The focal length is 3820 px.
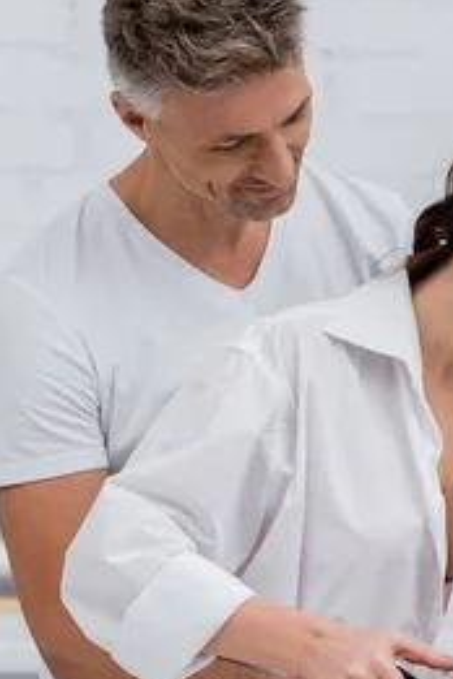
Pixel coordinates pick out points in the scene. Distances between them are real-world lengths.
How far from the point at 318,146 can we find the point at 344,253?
247cm

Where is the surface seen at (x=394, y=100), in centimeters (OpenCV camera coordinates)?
(30, -43, 691)

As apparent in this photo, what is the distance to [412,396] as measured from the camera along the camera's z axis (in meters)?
3.83

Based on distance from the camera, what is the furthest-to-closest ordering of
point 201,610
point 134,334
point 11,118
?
point 11,118 → point 134,334 → point 201,610

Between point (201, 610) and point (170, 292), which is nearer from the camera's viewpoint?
point (201, 610)

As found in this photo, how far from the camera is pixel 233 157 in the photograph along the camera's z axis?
4045 millimetres

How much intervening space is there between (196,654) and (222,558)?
0.77ft

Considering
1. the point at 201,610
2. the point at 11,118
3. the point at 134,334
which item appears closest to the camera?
the point at 201,610

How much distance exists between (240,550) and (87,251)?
0.55m

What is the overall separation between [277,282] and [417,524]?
24.5 inches

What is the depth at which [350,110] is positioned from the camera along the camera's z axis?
689cm

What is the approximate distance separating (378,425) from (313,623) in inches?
14.7

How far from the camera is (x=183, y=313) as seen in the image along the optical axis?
420 cm

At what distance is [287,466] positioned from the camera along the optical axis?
3751 mm

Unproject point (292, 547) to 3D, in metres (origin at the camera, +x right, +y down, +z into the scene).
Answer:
(0.07, 0.21, 3.76)

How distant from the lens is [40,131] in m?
6.75

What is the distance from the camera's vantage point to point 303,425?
376 cm

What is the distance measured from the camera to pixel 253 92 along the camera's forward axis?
157 inches

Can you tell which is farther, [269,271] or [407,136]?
[407,136]

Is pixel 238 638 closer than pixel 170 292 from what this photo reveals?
Yes

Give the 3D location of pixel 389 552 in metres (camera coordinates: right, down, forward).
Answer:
(0.16, 0.21, 3.77)

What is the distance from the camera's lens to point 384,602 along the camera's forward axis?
12.5ft

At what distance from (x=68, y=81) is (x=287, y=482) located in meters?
3.06
